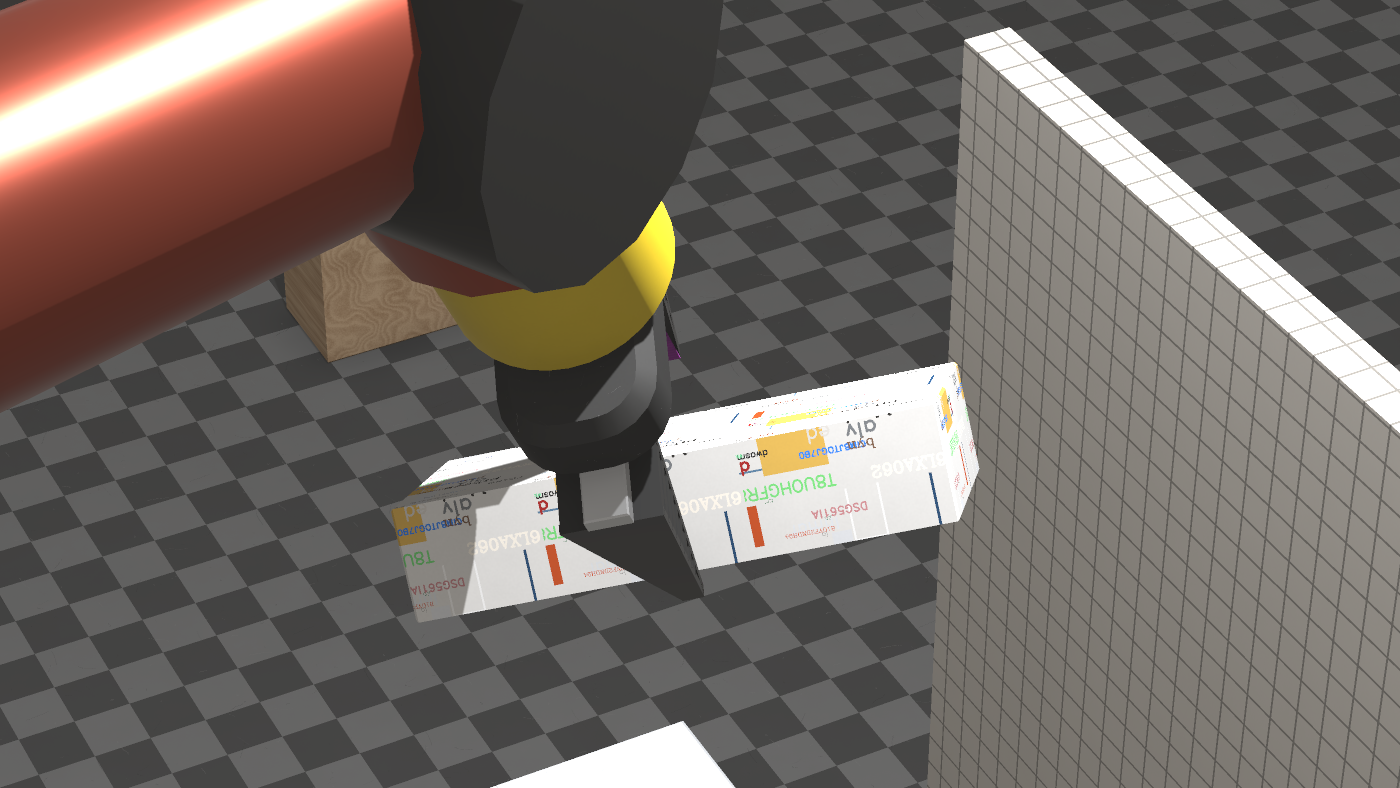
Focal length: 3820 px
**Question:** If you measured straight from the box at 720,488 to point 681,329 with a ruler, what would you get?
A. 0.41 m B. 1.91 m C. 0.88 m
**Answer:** B

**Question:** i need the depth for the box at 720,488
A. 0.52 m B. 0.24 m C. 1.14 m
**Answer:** C

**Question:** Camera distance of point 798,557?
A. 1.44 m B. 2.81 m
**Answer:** B

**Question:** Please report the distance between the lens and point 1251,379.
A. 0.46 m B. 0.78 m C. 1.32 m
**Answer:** C

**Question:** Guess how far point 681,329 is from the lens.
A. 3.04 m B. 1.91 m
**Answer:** A

